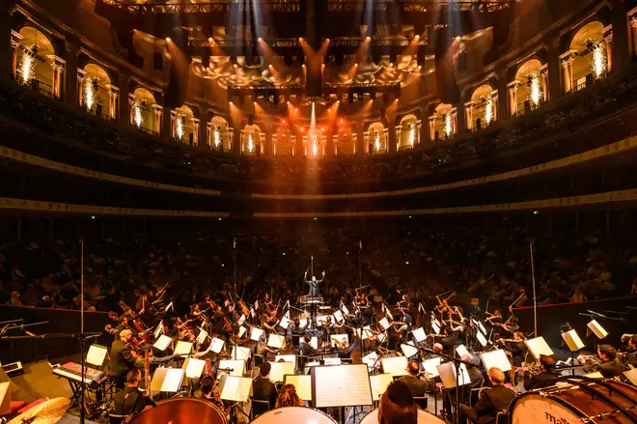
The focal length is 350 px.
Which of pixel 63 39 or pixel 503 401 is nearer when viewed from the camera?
pixel 503 401

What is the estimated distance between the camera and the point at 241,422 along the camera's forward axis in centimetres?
687

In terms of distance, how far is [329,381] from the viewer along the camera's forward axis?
15.1 feet

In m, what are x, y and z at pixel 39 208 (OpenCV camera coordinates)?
(-11.49, -0.16, 14.19)

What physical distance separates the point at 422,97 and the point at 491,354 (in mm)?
22603

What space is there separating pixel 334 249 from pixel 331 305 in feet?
28.0

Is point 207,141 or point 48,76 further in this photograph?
point 207,141

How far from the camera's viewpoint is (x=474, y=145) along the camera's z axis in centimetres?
1991

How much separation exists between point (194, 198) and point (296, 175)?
8.21 m

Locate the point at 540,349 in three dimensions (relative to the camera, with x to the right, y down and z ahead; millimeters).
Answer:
(4264, 2639, 6645)

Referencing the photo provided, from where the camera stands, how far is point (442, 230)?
950 inches

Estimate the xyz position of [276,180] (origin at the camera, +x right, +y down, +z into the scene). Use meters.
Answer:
(-3.39, -2.58, 27.91)

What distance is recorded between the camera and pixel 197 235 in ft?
80.2

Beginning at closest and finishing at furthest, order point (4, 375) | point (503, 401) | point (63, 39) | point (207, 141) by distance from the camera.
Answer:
point (503, 401), point (4, 375), point (63, 39), point (207, 141)

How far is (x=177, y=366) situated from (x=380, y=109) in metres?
25.2

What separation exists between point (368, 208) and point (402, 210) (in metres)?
3.27

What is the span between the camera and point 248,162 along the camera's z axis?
27.1 m

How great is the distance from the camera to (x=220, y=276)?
62.5ft

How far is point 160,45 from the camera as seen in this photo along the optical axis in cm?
1930

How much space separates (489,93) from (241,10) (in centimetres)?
1540

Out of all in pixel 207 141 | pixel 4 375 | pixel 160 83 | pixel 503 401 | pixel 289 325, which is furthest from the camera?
pixel 207 141

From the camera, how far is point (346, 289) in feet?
56.2

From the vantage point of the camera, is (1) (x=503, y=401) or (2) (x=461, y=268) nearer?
(1) (x=503, y=401)
